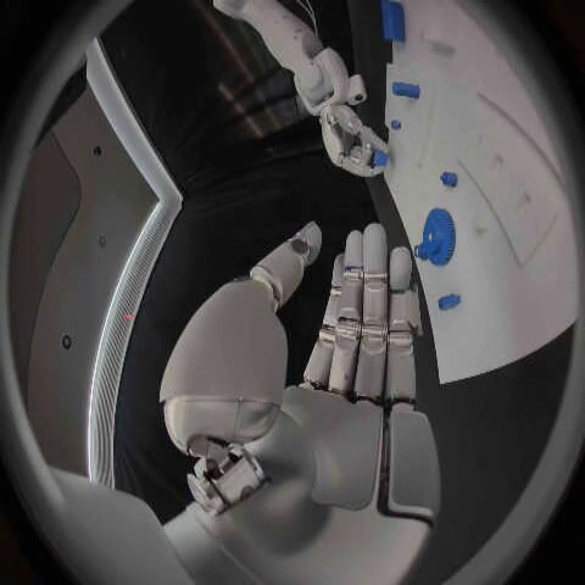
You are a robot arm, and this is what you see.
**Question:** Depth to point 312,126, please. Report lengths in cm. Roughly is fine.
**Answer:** 107 centimetres

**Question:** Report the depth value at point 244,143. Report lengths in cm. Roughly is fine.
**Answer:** 118 centimetres

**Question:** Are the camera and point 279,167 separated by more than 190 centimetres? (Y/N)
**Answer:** N

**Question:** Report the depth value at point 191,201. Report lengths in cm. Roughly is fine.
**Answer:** 146 centimetres

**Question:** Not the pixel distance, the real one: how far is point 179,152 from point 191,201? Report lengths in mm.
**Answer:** 440 millimetres

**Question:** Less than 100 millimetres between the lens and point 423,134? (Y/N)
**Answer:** N

